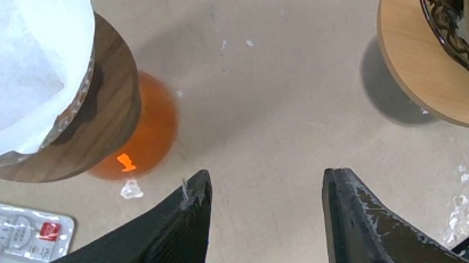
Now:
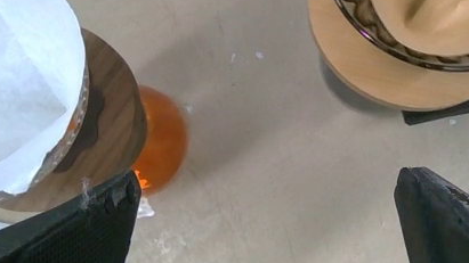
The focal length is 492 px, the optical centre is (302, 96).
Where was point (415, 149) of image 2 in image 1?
[399, 137]
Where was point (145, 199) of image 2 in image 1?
[134, 181]
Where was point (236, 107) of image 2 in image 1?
[226, 93]
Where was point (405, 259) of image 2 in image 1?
hidden
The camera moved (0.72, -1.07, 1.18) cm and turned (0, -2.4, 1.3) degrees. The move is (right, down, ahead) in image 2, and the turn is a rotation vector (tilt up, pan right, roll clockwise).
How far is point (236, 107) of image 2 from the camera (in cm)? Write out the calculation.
Match in image 1: (226, 93)
Lens distortion: small
Corrected for the turn = (226, 93) rotated by (0, 2.4, -1.3) degrees = (247, 94)
Shift in y = 94 - 107 = -13 px
Pixels from centre = 94 - 96 = -2 px
Depth = (focal length * move down - pixels from centre * move ahead) / shift = (492 * (-1.07) - (-2) * 1.18) / (-13) = (-526.44 - (-2.36)) / (-13) = -524.08 / (-13) = 40.3 cm
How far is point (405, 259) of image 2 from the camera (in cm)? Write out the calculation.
Match in image 1: hidden, so can't triangulate
Depth by eye ≈ 37.2 cm
